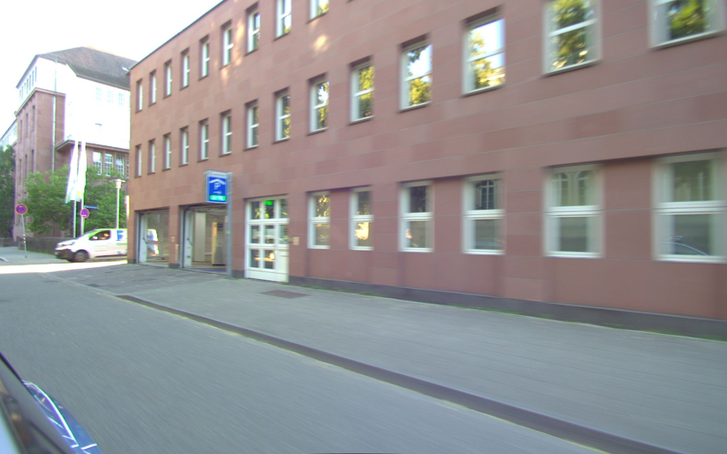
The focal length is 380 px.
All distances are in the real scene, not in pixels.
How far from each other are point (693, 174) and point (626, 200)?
100cm

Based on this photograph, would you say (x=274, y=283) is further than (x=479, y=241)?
Yes

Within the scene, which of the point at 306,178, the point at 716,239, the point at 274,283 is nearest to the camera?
the point at 716,239

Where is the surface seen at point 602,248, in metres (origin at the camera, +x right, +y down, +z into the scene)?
(3.90, 0.36, 6.01)

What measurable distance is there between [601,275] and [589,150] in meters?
1.91

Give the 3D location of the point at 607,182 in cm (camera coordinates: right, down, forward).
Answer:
(389, -66, 587)

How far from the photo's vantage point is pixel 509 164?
674 cm

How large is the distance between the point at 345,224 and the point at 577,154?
5.17m

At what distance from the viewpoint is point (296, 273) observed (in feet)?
33.9

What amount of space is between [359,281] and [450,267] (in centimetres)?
241

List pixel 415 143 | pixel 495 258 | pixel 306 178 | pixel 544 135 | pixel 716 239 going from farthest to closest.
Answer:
pixel 306 178 > pixel 415 143 > pixel 495 258 > pixel 544 135 > pixel 716 239

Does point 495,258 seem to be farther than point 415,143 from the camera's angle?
No

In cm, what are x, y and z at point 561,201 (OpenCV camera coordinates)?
(357, -42, 662)

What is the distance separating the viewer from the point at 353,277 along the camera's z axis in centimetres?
917

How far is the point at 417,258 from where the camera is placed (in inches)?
317

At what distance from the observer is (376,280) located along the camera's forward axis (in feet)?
28.2

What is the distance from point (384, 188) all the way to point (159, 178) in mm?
11883

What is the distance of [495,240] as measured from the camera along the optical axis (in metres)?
7.21

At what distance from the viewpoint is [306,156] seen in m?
10.2

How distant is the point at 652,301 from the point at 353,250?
574cm

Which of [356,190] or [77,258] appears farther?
[77,258]

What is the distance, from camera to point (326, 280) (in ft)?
31.7

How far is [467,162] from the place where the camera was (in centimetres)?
727
